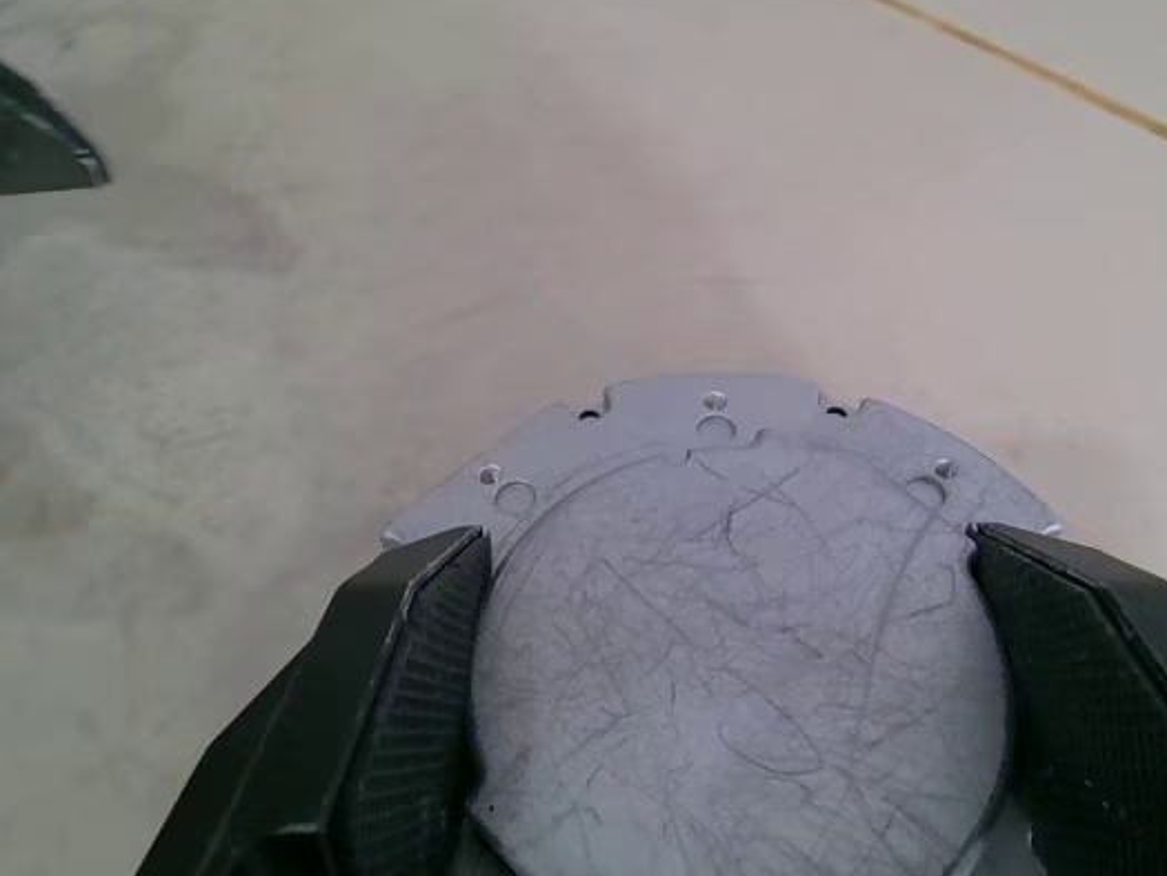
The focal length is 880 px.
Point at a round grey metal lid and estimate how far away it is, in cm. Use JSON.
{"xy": [743, 708], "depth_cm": 8.7}
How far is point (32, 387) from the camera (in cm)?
17.9
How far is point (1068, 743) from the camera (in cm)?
7.7
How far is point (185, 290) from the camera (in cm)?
19.2
